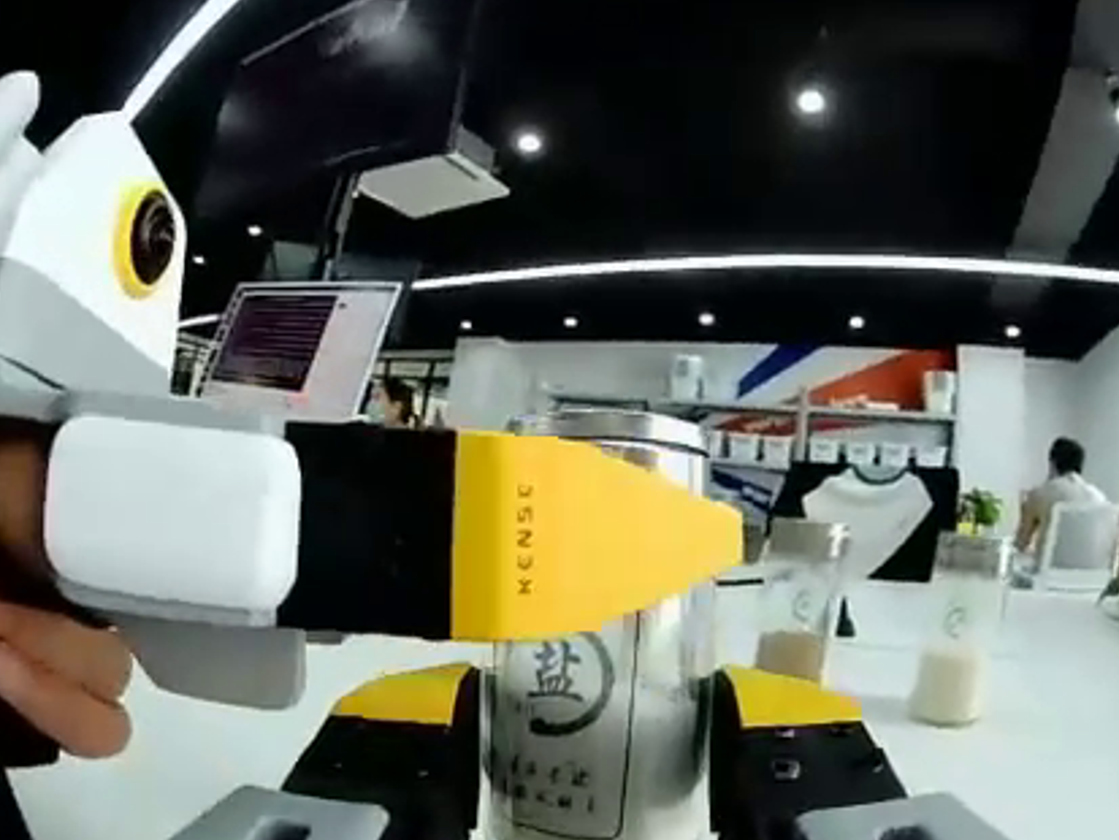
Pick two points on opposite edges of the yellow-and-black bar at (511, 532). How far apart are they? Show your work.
True span ≈ 2.5 cm
Edges: (504, 641), (518, 438)
Span in the image = √((518 − 504)² + (641 − 438)²) = 203 px
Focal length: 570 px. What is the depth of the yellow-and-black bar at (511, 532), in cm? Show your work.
Distance from the camera = focal length × true span / span in the image = 570 × 2.5 / 203 = 7.0 cm
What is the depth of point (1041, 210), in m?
2.690
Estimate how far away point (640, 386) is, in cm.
577.2
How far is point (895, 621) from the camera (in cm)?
59.7
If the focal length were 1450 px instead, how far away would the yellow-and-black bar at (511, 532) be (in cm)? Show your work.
Distance from the camera = focal length × true span / span in the image = 1450 × 2.5 / 203 = 17.9 cm
